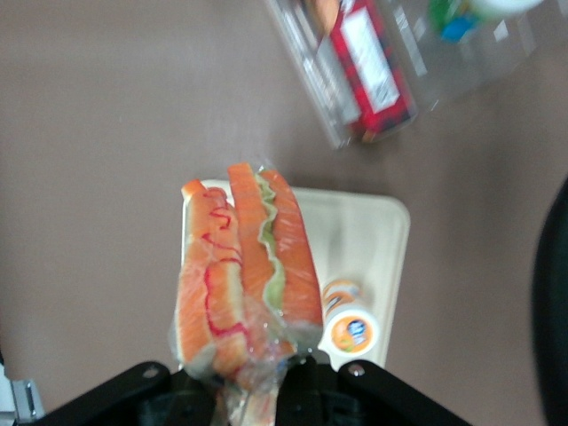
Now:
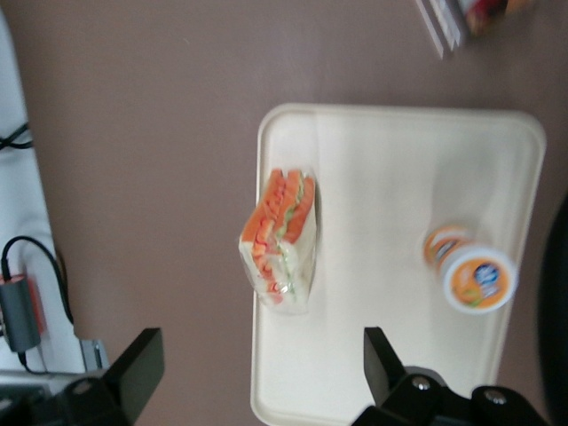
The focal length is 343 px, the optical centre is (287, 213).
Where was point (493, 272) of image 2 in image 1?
[361, 327]
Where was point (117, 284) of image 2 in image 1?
[52, 326]
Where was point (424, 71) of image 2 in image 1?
[321, 159]
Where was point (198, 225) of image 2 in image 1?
[131, 276]
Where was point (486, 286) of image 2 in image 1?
[356, 336]
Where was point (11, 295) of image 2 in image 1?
out of view
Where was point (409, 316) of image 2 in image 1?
hidden
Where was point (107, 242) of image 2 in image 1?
[43, 289]
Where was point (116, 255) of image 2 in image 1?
[52, 300]
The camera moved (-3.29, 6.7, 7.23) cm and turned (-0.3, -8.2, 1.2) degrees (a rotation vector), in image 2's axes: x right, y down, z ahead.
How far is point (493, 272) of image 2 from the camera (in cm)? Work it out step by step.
In image 1: (361, 327)
Lens distortion: small
With the camera's turn undone = (361, 327) rotated by (0.3, 8.2, -1.2) degrees = (417, 328)
Shift in x = 417 − 493 = -76 px
Pixels from centre = 417 − 287 = 130 px
Depth = (focal length × move right − pixels from centre × move ahead) ÷ shift = (343 × (-3.29) − 130 × 7.23) ÷ (-76) = (-1128.47 − 939.9) ÷ (-76) = -2068.37 ÷ (-76) = 27.2 cm
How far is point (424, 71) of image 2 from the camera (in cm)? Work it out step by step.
In image 1: (321, 159)
Lens distortion: small
With the camera's turn undone = (321, 159) rotated by (0.3, 8.2, -1.2) degrees = (370, 155)
Shift in y = 155 − 71 = 84 px
Pixels from centre = 155 − 213 = -58 px
Depth = (focal length × move down − pixels from centre × move ahead) ÷ shift = (343 × 6.7 − (-58) × 7.23) ÷ 84 = (2298.1 − (-419.34)) ÷ 84 = 2717.44 ÷ 84 = 32.4 cm
